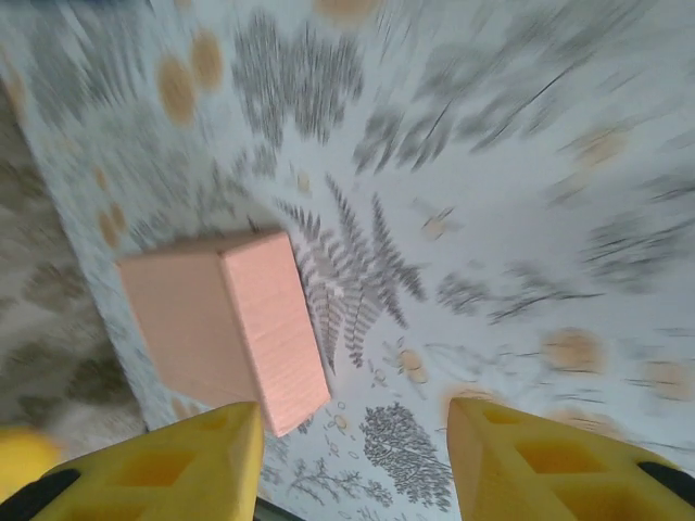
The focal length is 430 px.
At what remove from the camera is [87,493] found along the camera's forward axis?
0.192 feet

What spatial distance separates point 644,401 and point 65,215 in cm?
56.5

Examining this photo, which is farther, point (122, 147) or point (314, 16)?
point (122, 147)

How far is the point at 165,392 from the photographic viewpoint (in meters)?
0.456

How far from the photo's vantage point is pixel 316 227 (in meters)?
0.212

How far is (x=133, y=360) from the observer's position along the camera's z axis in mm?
498

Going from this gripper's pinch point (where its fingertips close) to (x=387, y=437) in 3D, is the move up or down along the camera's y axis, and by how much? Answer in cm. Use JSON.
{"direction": "down", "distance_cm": 6.1}

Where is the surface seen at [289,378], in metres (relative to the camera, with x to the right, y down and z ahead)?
(-0.032, 0.062, 0.224)

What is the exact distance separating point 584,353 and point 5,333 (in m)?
0.635

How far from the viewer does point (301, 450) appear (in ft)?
0.977

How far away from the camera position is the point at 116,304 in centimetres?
47.0

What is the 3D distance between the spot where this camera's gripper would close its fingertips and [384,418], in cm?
14.1

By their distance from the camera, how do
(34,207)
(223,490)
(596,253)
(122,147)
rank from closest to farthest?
(223,490), (596,253), (122,147), (34,207)

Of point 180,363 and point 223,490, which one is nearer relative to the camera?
point 223,490

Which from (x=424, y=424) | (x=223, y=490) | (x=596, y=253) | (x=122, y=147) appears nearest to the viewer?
(x=223, y=490)

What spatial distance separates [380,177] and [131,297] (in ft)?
0.705

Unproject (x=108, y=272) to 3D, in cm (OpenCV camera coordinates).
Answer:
(-26.3, 1.4, 45.6)

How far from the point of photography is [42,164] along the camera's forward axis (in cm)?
48.5

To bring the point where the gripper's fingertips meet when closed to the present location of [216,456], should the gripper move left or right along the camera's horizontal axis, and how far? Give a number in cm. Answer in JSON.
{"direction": "left", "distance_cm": 2.3}

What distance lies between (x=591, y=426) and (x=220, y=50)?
237 millimetres

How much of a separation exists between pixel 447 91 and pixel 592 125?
48 mm

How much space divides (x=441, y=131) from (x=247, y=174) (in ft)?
0.403

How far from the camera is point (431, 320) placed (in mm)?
183

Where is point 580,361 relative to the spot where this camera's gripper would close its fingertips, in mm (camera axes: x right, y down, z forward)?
(78, 0, 53)

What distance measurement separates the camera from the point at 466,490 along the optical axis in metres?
0.082

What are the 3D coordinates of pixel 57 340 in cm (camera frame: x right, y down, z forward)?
(-38.8, 10.6, 55.4)

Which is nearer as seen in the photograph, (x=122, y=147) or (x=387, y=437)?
(x=387, y=437)
